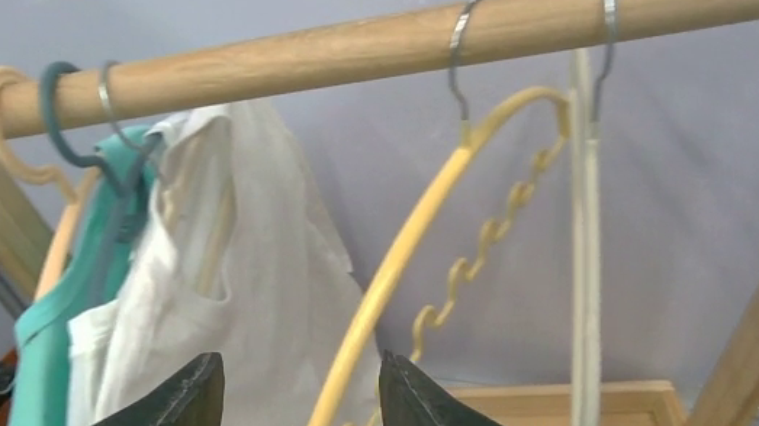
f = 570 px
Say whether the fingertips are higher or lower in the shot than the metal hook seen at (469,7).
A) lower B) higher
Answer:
A)
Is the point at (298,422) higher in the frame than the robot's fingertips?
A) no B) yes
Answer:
A)
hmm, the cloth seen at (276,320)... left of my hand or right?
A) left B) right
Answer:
A)
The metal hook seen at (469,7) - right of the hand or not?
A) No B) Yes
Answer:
B)
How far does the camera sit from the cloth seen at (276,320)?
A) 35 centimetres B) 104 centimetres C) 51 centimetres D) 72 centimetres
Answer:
C)
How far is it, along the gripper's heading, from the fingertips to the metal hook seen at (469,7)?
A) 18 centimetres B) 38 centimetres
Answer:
A)
